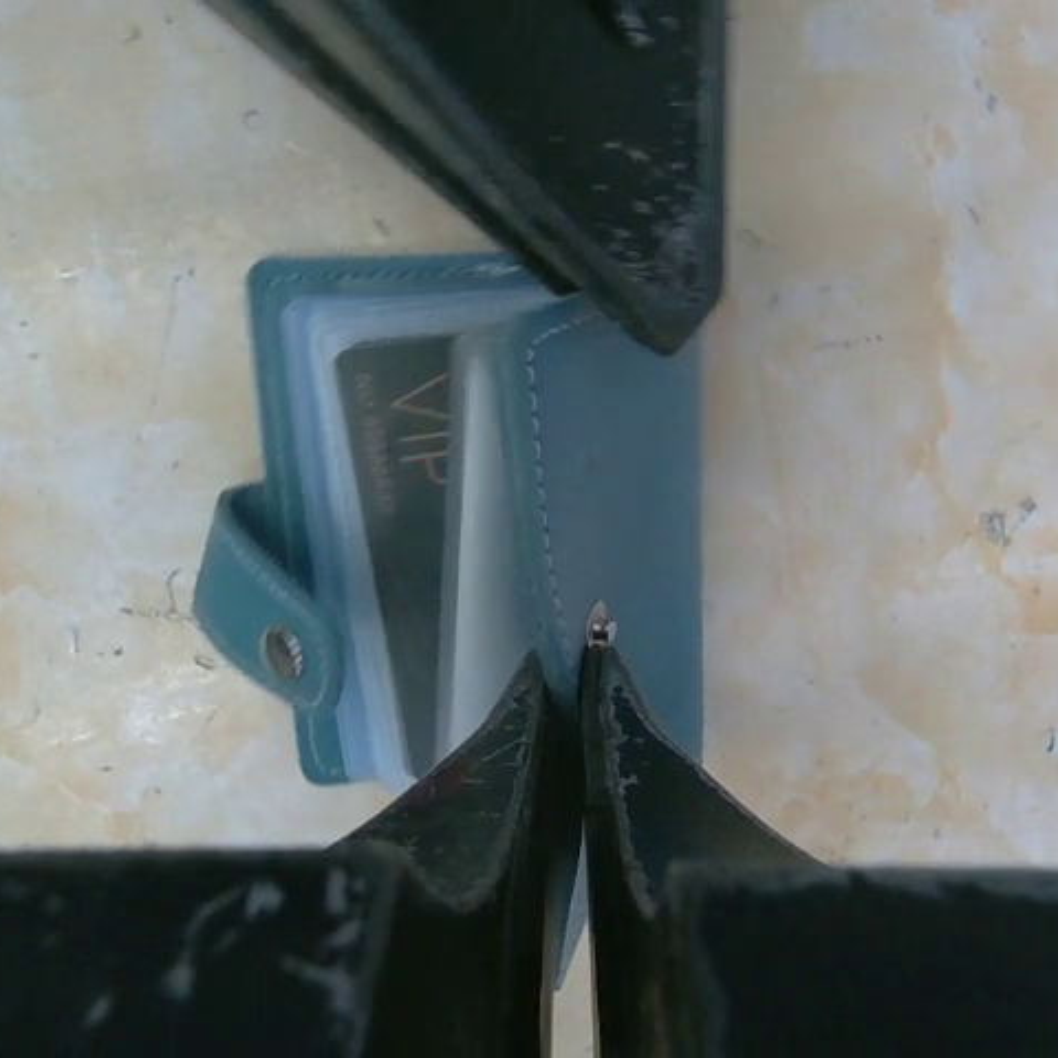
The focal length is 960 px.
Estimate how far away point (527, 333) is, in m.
0.136
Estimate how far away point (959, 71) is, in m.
0.191
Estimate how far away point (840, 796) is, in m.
0.224
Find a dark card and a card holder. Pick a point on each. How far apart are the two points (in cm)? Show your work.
Dark card: at (391, 373), depth ≈ 16.5 cm
Card holder: at (474, 497), depth ≈ 15.2 cm
Offset across the image ≈ 2.7 cm
Depth offset = 16.5 − 15.2 = 1.3 cm
Distance = √(offset across the image² + depth offset²) = √(2.7² + 1.3²) = 3.0 cm
